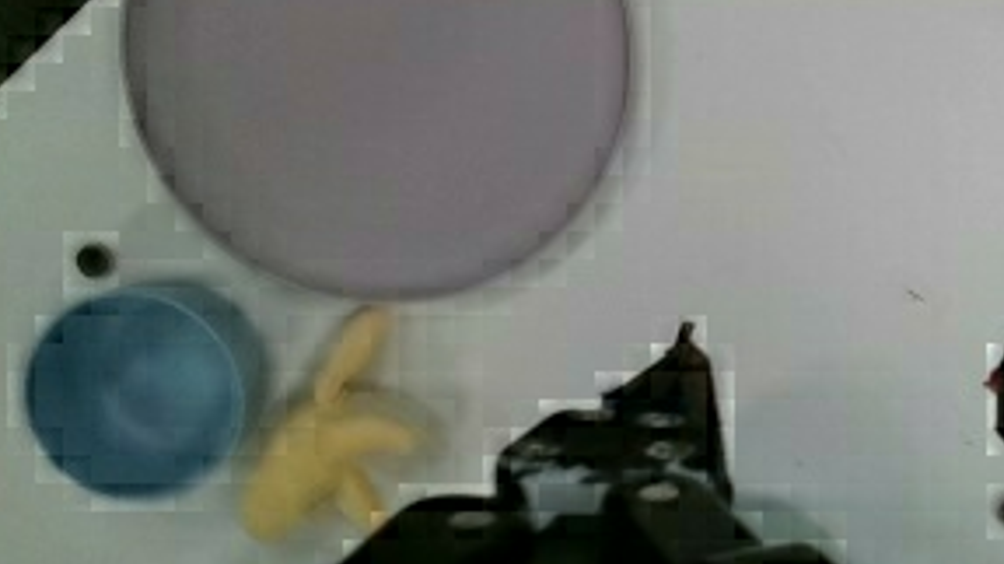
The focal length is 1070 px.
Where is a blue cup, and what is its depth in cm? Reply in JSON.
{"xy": [141, 390], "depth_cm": 52.5}
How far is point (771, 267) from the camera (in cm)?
53.8
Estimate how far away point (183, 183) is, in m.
0.53
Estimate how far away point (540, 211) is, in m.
0.53
